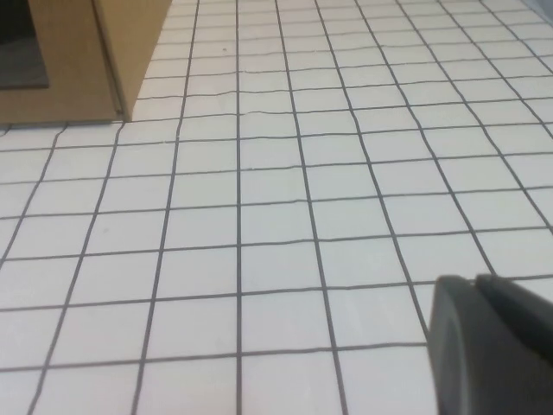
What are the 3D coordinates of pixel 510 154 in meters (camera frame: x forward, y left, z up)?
(0.372, -0.170, 0.042)

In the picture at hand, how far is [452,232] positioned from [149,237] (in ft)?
0.61

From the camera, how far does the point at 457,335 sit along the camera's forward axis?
95 mm

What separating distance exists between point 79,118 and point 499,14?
44.1 centimetres

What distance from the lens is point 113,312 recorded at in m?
0.28

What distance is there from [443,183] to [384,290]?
105mm

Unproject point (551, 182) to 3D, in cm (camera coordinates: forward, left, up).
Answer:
(34.6, -18.5, 2.0)

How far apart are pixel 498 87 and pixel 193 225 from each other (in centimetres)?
28.9

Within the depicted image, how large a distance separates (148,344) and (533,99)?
35.5 centimetres

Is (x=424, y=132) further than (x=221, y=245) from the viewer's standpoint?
Yes

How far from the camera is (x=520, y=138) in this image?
15.17 inches

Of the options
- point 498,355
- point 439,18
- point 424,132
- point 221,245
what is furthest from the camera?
point 439,18

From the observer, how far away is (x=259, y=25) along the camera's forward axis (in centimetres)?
57.1

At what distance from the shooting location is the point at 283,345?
0.860ft

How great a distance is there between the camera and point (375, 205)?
1.110 feet

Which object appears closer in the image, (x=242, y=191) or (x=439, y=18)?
(x=242, y=191)

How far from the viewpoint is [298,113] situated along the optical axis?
1.408 ft

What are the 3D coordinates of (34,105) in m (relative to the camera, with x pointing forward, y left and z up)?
(0.414, 0.184, 0.085)

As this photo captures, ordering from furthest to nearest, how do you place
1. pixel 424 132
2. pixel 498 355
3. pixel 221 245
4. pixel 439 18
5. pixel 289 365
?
pixel 439 18 > pixel 424 132 > pixel 221 245 > pixel 289 365 > pixel 498 355

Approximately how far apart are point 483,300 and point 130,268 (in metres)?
0.24

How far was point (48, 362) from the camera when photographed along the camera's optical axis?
26.1 cm

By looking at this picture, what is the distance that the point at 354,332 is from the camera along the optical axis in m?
0.27
